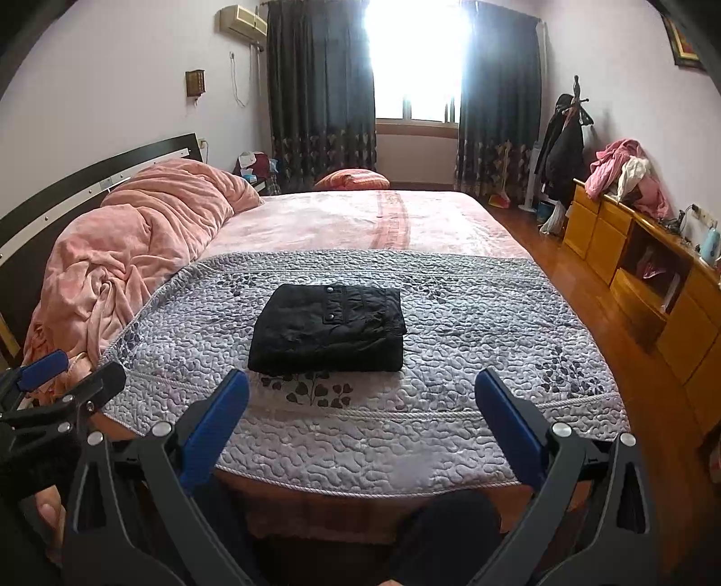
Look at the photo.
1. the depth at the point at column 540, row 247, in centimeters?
Looks like 215.8 centimeters.
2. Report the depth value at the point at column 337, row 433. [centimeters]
That's 45.7 centimeters.
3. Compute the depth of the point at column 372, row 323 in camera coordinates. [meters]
About 0.574 meters from the camera.
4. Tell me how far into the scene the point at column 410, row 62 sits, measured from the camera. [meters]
That's 2.432 meters.
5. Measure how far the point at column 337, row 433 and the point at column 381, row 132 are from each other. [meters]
Straight line: 3.361 meters.
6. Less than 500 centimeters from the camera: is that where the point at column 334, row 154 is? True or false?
true
